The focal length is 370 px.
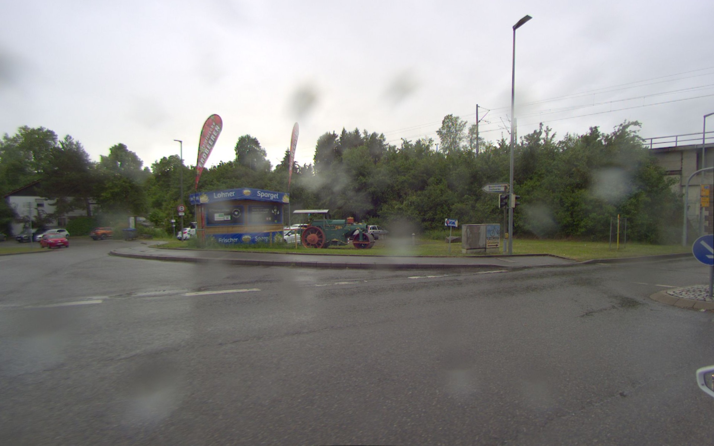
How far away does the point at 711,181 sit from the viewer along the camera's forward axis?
34245 mm

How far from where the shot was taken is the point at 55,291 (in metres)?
7.40

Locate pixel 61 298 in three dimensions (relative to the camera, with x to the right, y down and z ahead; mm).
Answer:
(-5691, 1334, 6995)

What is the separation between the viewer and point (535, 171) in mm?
36124

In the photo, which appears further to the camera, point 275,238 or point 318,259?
point 275,238

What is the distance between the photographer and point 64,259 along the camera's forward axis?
13.0 meters

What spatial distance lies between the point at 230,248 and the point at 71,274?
582cm

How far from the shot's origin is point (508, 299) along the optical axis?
24.4 feet

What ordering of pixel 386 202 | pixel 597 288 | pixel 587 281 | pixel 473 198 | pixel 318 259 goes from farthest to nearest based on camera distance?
pixel 386 202 → pixel 473 198 → pixel 318 259 → pixel 587 281 → pixel 597 288

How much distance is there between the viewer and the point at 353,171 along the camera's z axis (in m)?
44.5

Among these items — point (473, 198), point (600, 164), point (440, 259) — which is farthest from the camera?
point (473, 198)

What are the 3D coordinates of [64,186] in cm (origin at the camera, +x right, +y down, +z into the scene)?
(-4390, -568, 5443)

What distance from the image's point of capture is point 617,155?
30.4 m

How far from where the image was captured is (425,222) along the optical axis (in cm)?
3682

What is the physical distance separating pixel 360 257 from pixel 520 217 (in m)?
23.7

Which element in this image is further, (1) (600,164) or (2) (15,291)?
(1) (600,164)

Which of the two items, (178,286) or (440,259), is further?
(440,259)

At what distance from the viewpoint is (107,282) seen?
8.64 metres

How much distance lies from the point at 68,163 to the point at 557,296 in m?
65.4

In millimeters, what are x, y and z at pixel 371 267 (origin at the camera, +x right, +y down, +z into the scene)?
(403, 1373, 12437)

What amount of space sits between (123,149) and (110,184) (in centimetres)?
603

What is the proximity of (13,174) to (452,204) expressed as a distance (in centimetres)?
9147

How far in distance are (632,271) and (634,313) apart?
86 centimetres
